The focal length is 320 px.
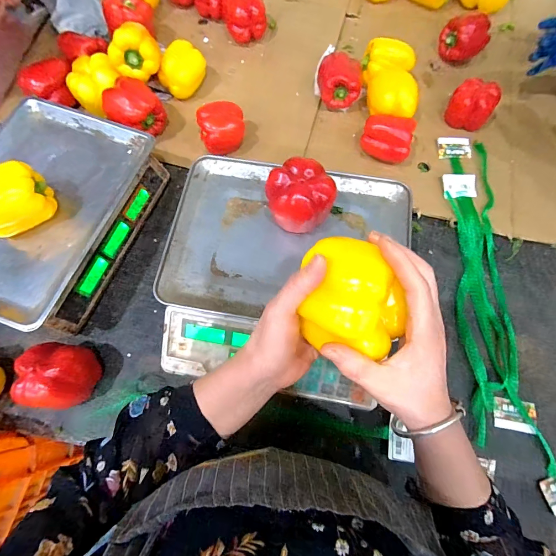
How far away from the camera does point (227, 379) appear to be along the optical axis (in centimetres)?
27.7

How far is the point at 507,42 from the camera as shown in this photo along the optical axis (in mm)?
695

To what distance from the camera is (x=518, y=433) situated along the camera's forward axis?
46.7 cm

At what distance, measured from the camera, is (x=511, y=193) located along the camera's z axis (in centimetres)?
59.9

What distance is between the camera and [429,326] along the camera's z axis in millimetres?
238

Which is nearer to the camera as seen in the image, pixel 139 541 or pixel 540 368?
pixel 139 541

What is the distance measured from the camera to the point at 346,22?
709mm

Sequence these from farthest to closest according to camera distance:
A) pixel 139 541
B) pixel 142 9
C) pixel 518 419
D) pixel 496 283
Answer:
pixel 142 9 → pixel 496 283 → pixel 518 419 → pixel 139 541

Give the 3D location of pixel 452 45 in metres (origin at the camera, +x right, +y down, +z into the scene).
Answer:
(0.346, -0.461, 0.638)

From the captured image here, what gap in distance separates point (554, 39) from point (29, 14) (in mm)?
994

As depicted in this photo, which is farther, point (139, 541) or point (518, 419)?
point (518, 419)

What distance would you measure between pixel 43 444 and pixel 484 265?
30.26 inches

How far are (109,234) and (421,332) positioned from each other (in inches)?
18.99

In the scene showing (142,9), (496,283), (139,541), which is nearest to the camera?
(139,541)

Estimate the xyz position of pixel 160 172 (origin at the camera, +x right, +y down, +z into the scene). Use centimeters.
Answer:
(-20.7, -18.7, 56.9)

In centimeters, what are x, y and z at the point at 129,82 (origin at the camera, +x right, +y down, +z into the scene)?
(-25.9, -33.9, 56.0)

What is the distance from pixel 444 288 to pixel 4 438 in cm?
71.8

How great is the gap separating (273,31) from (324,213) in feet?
1.757

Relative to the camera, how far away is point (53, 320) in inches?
18.60

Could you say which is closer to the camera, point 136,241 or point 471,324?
point 471,324

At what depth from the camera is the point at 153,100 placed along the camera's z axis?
57.7 cm

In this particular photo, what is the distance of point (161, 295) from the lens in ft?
1.410

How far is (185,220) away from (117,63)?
1.137 feet
